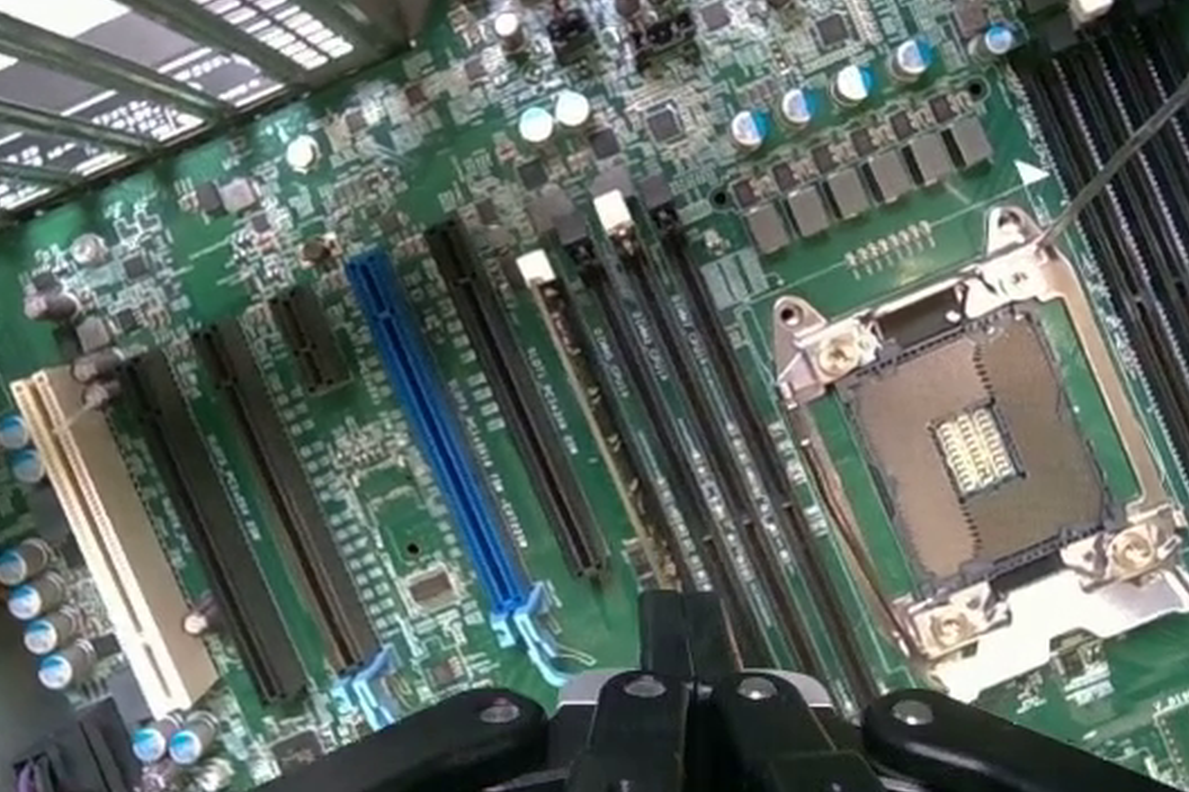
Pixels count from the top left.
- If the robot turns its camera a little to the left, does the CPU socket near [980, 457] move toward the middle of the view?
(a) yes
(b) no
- (b) no
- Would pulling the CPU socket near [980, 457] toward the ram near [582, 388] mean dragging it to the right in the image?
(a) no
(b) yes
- (a) no
